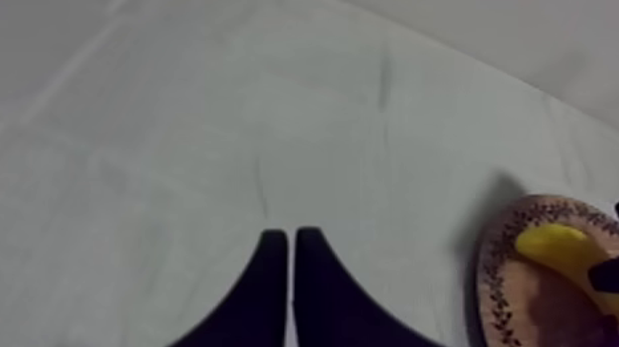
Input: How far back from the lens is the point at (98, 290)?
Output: 28.7 centimeters
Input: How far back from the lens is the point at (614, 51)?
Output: 61.7 centimeters
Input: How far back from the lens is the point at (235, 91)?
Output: 45.1 centimeters
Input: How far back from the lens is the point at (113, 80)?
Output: 41.3 centimeters
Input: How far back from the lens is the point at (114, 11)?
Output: 47.7 centimeters
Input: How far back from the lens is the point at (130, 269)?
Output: 30.5 centimeters
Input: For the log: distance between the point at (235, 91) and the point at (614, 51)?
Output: 53.2 centimeters
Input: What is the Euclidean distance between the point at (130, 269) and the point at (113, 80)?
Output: 18.6 centimeters
